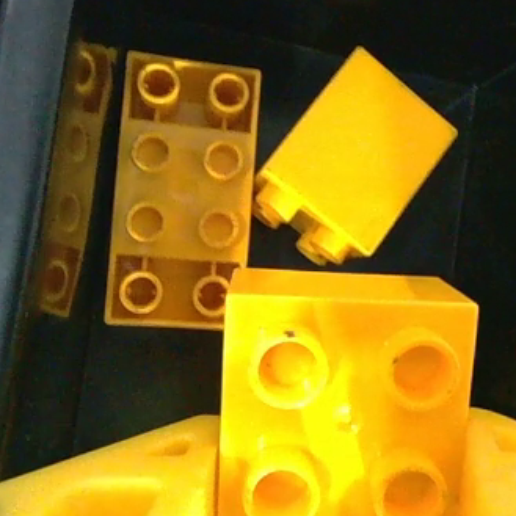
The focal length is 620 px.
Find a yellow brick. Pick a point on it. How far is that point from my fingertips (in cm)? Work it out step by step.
Where the fingertips would meet: pixel (336, 447), depth ≈ 9.5 cm
Yellow brick: pixel (192, 113), depth ≈ 14.8 cm
Forward = object depth − fingertip depth = 14.8 − 9.5 = 5.3 cm
Right of the fingertips ≈ -3.4 cm
Down from the fingertips ≈ -6.4 cm
Total distance = √(forward² + right² + down²) = √(5.3² + (-3.4)² + (-6.4)²) = 9.0 cm
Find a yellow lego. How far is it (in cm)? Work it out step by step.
Position in the image: (355, 160)
Opposite edges: (299, 233), (410, 91)
Size in the image = √((410 − 299)² + (233 − 91)²) = 180 px
True size ≈ 4.3 cm
Distance = focal length × true size / size in the image = 620 × 4.3 / 180 = 14.8 cm
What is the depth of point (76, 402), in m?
0.145
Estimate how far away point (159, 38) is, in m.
0.159
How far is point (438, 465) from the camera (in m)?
0.082
